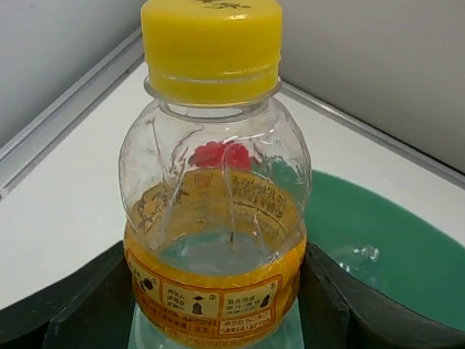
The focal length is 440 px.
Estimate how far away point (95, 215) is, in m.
0.498
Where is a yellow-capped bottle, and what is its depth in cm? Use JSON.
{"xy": [215, 158], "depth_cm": 10.5}
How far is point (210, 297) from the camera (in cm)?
11.2
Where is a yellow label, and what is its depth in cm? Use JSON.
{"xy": [225, 312], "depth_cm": 11.5}
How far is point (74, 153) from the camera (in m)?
0.537
